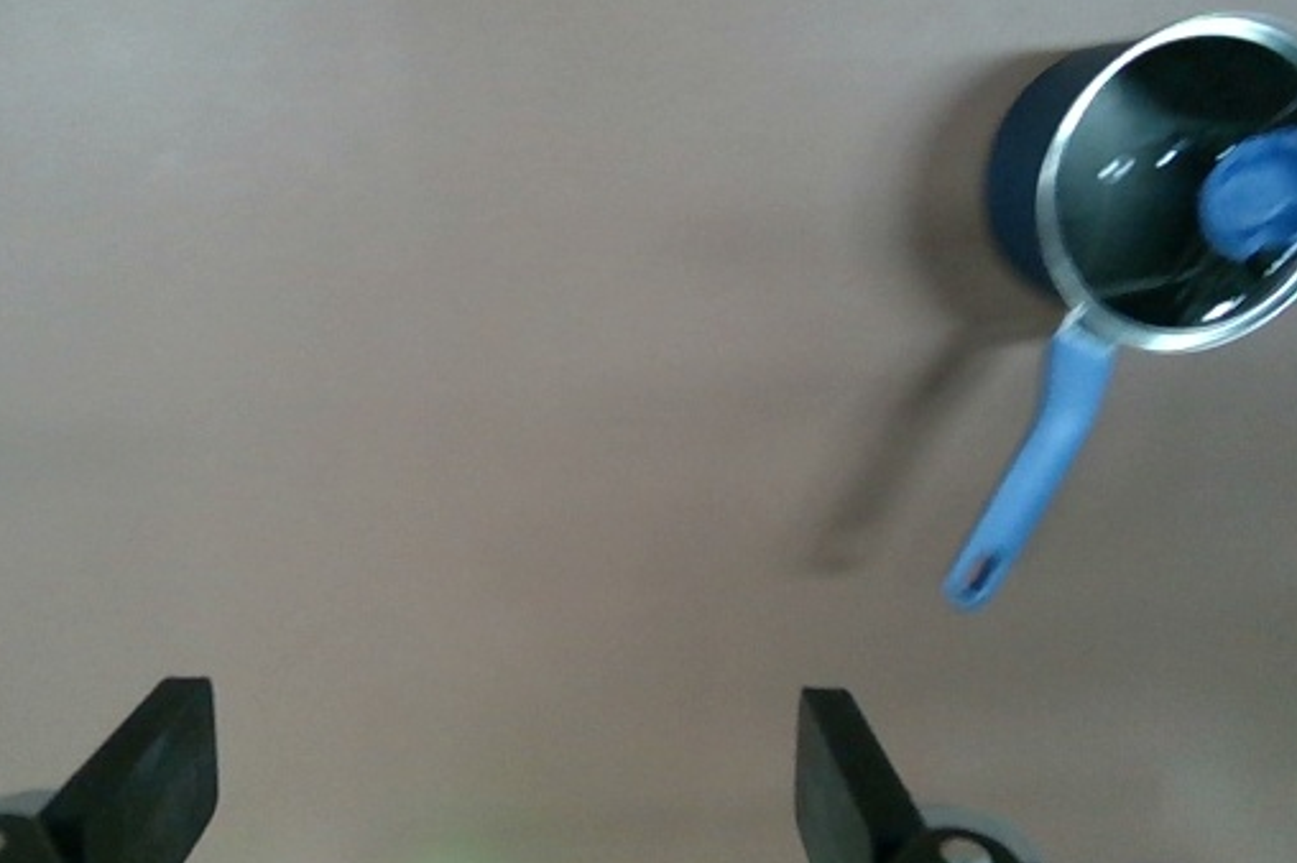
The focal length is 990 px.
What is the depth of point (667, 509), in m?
0.637
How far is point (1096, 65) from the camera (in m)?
0.516
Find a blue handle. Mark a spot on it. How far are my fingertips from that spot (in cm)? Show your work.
Where the fingertips would meet: at (507, 742), depth ~ 16.4 cm
Blue handle: at (1081, 358), depth ~ 53.9 cm
Forward = object depth - fingertip depth = 53.9 - 16.4 = 37.5 cm
Right of the fingertips ~ 29.0 cm
Down from the fingertips ~ -6.8 cm
Total distance = sqrt(forward**2 + right**2 + down**2) = sqrt(37.5**2 + 29.0**2 + (-6.8)**2) = 47.9 cm
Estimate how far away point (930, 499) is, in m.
0.645
